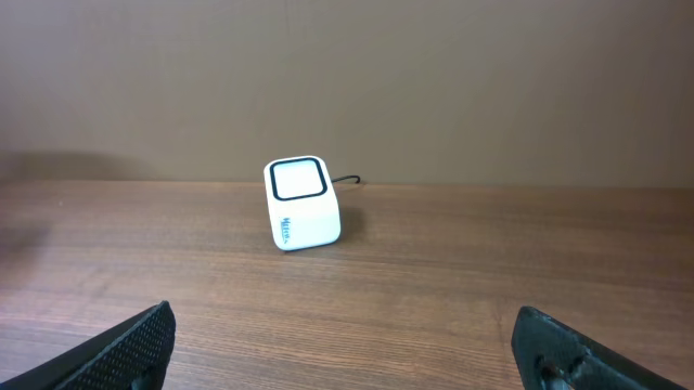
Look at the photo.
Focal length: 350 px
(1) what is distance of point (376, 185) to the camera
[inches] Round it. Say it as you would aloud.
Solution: twenty-five inches
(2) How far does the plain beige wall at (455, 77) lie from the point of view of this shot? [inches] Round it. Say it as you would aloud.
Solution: twenty-one inches
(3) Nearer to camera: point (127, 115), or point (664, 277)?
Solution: point (664, 277)
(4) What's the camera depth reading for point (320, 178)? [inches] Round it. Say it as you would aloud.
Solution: nineteen inches
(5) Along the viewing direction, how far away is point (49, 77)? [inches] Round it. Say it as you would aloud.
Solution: twenty-seven inches
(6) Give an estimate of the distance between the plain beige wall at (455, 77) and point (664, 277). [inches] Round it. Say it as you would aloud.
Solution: fourteen inches
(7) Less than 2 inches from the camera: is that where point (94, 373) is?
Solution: no
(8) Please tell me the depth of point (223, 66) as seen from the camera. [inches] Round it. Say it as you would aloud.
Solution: twenty-four inches
